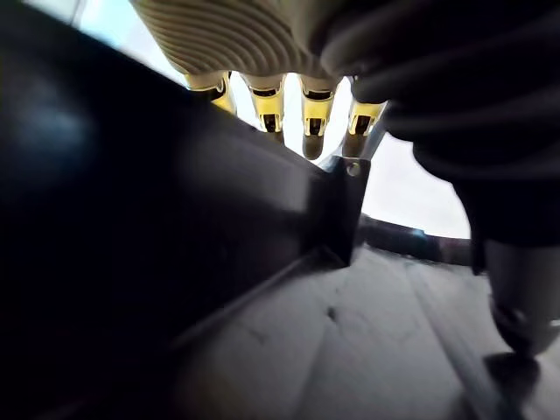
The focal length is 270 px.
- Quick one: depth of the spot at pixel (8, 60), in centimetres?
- About 3.6 centimetres from the camera.
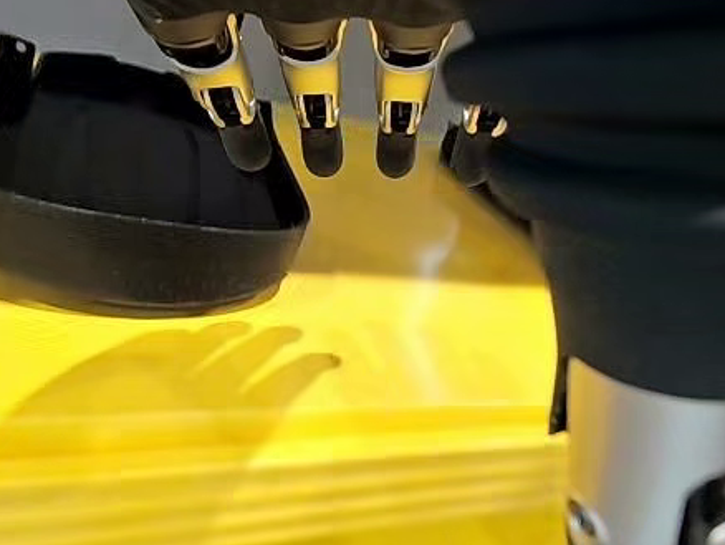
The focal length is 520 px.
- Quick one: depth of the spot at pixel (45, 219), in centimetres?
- About 19.3 centimetres from the camera.
